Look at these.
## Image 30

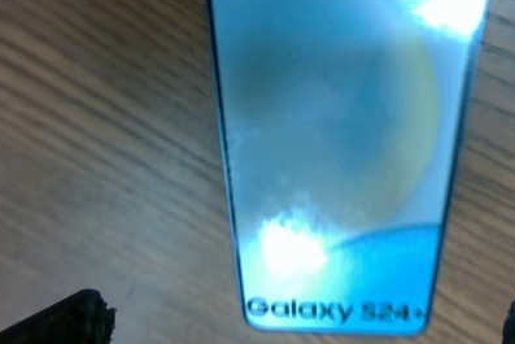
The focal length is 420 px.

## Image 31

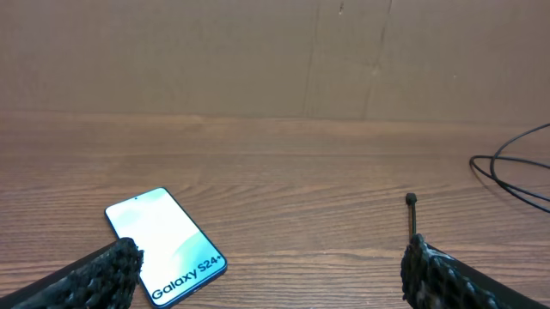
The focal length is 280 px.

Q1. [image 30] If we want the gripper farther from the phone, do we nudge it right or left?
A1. left

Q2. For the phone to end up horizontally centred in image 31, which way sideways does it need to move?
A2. right

